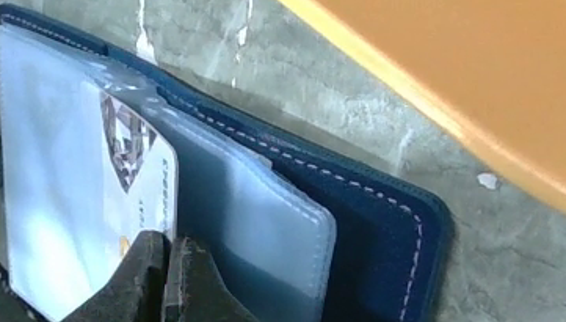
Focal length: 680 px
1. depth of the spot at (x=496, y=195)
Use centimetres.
10.8 cm.
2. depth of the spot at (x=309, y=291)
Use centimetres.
12.9 cm.
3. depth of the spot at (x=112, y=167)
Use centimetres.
16.5 cm.
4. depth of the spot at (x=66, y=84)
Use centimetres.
17.2 cm.
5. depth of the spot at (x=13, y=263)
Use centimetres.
22.8 cm.
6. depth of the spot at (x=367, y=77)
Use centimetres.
11.9 cm.
